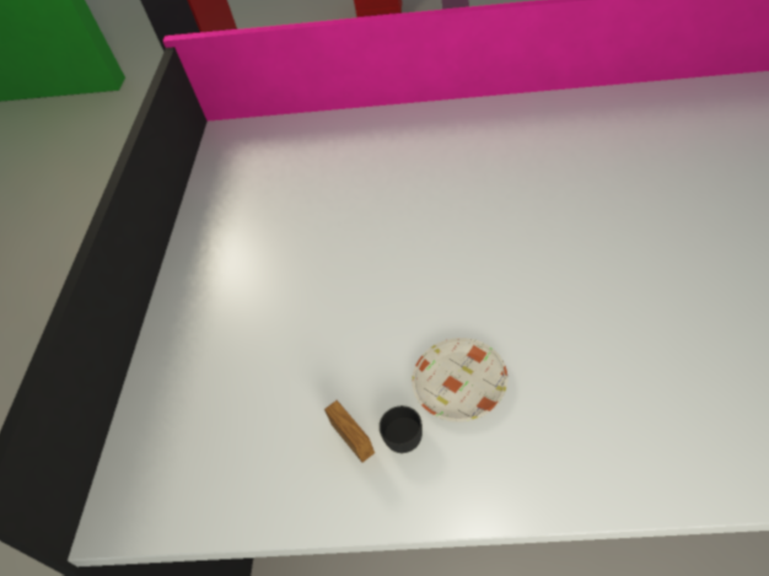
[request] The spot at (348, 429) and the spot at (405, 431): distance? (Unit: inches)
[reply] 4 in
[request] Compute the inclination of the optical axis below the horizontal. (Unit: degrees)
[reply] 50°
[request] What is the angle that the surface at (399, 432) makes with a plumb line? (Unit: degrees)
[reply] 90°
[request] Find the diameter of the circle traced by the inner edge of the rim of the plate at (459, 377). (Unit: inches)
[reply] 6 in
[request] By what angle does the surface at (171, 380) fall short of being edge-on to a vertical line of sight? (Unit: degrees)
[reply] 90°
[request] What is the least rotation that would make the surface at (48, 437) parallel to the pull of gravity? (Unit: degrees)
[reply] 0°
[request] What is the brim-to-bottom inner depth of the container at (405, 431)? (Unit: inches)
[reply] 1 in
